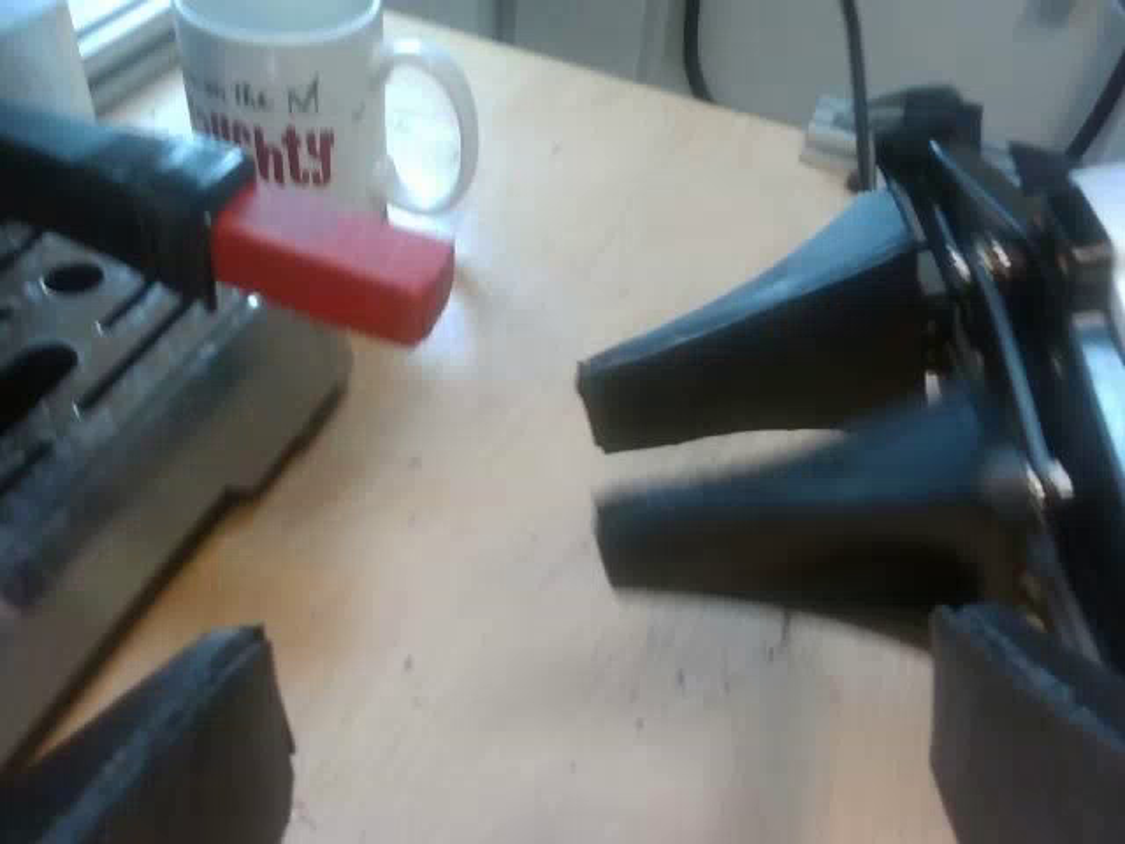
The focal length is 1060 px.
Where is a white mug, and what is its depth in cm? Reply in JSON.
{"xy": [283, 74], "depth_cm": 40.4}
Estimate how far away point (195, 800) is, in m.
0.096
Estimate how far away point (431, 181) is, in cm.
51.1
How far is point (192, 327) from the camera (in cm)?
33.7
